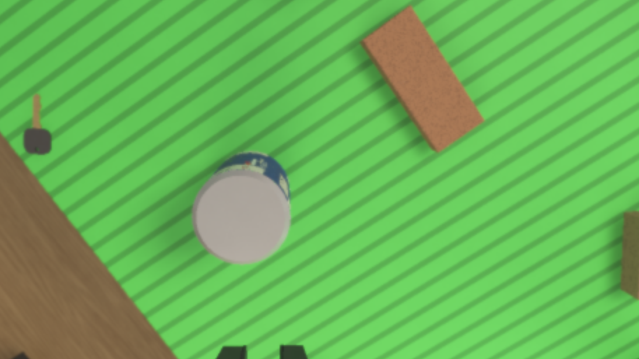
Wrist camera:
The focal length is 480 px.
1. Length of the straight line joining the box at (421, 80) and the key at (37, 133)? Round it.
14 in
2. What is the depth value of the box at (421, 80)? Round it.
17 in
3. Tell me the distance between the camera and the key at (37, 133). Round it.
17 in
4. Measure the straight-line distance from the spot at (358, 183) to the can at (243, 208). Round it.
6 in
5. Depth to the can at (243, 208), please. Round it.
14 in
